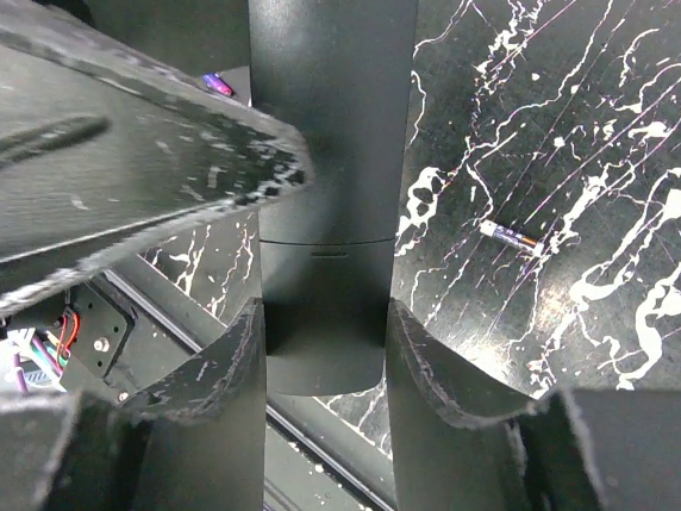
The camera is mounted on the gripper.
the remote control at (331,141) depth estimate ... 11.1 cm
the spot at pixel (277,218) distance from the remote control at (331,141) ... 2.5 cm
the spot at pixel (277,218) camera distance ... 12.1 cm
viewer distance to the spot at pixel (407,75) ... 10.9 cm
